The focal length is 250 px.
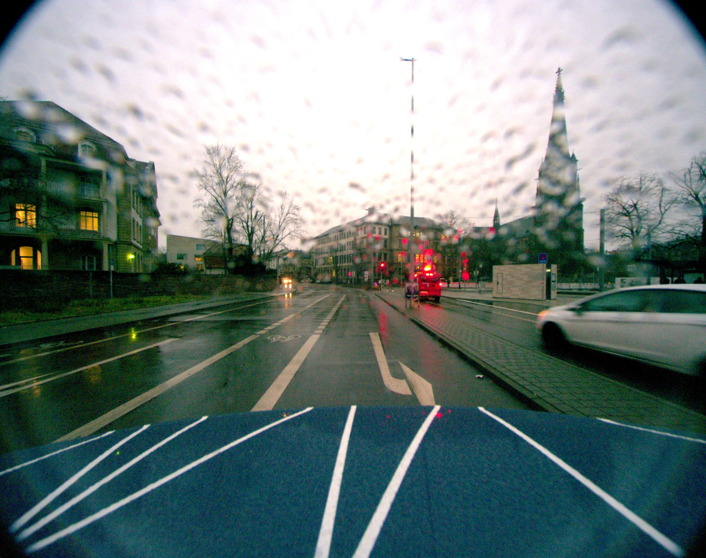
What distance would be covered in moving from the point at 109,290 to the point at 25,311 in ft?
35.0

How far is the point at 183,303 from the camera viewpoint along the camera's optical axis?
56.3ft

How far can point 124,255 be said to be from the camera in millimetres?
31085

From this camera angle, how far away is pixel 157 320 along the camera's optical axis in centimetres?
1116

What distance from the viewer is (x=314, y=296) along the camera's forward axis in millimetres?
26647

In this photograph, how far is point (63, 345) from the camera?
24.2 feet

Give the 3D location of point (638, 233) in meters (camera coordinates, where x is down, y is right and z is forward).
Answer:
(-8.72, 51.08, 44.60)

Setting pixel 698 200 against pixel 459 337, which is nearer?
pixel 459 337

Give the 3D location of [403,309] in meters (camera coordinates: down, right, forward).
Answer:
(1.39, 2.47, 12.43)

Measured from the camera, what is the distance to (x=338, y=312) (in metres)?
13.0

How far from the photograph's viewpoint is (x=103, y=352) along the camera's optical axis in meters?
6.28

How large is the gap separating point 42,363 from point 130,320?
19.5 feet

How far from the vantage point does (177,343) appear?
7.08m

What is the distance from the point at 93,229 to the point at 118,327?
31.2m

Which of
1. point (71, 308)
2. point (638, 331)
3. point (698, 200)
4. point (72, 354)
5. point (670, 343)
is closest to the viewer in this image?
point (670, 343)

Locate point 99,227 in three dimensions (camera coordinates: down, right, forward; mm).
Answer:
(-6514, -30754, 29887)

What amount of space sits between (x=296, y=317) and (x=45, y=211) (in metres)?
33.4

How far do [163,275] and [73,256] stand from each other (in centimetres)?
1471

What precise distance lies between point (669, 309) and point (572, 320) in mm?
1437

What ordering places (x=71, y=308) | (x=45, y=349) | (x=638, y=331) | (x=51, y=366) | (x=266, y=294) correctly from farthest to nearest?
(x=266, y=294) > (x=71, y=308) > (x=45, y=349) > (x=51, y=366) > (x=638, y=331)

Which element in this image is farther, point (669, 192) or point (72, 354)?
point (669, 192)

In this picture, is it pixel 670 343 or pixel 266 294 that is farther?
pixel 266 294

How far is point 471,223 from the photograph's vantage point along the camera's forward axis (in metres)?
65.1
